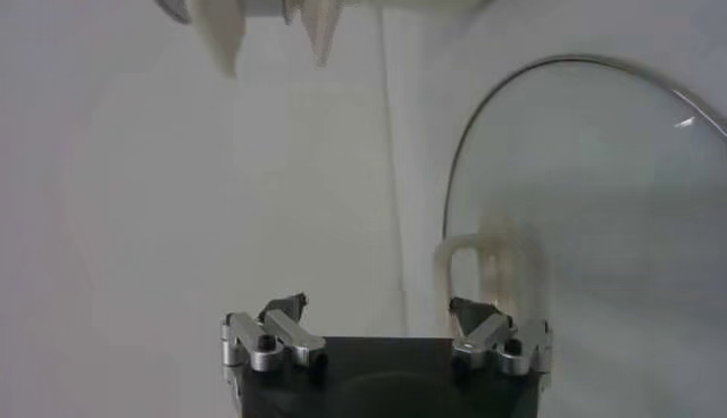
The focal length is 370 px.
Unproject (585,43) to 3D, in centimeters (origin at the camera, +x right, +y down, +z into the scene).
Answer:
(11.2, -8.5, 18.8)

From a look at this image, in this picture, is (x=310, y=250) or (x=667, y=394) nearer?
(x=667, y=394)

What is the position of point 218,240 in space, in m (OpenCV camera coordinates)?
(-0.210, 0.042, 0.534)

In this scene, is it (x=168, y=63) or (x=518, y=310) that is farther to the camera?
(x=168, y=63)

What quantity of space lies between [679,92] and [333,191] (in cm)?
44.3

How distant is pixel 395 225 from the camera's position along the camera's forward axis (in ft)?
1.866

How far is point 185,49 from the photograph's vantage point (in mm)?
515

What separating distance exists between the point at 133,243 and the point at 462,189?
45.4 cm

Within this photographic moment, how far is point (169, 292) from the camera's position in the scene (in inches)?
20.71

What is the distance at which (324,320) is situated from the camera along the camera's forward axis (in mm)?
558

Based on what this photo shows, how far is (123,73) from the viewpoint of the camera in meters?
0.505

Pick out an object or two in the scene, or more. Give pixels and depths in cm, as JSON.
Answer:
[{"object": "lid", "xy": [591, 193], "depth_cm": 19.8}]

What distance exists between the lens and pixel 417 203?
466 mm

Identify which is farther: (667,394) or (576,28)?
(576,28)

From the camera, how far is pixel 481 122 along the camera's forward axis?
0.295m

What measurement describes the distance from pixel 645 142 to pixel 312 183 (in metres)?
0.437

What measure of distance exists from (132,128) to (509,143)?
0.495 metres

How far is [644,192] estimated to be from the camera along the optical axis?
169 mm
